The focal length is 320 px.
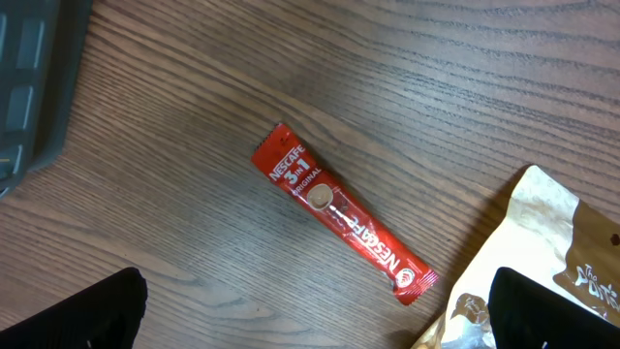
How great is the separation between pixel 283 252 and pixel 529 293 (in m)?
0.182

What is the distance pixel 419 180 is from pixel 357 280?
0.293ft

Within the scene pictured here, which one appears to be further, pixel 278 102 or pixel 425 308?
pixel 425 308

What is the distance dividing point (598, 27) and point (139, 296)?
26.1cm

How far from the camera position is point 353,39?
0.633ft

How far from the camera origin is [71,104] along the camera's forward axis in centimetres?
21.9

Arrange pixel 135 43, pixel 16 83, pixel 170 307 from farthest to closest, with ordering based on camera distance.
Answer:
pixel 170 307
pixel 135 43
pixel 16 83

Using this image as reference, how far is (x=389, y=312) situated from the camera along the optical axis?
245 mm

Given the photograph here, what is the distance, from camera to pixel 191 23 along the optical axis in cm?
19.9

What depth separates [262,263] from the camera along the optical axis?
24.3 cm

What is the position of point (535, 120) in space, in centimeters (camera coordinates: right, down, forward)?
(14.1, -3.4, 19.6)

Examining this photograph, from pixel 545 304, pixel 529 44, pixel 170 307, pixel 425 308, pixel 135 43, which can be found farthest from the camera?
pixel 170 307

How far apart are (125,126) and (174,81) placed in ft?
0.166

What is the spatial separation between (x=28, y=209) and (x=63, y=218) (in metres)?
0.029

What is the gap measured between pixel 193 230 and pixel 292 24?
0.535 ft

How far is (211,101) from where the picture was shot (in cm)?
21.1

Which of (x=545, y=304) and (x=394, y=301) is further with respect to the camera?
(x=394, y=301)

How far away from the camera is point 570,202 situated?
0.670 ft

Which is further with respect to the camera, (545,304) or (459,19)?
(459,19)

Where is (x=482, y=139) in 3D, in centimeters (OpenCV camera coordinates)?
(11.1, -2.3, 20.2)

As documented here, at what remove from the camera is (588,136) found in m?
0.196

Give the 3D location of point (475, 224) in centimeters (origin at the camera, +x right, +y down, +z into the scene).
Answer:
(11.4, 3.4, 21.8)

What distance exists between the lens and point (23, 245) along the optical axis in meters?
0.260
